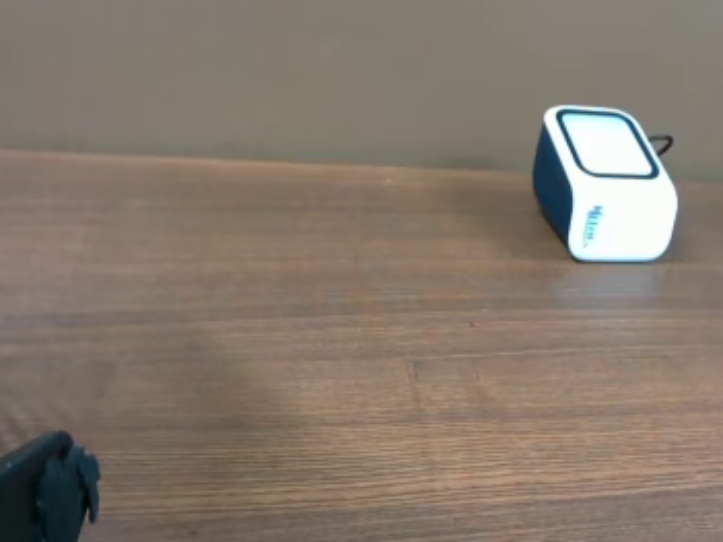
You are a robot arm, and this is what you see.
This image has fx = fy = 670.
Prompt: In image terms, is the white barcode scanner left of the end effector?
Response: Nope.

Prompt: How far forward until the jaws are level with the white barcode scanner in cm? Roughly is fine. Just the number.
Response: 40

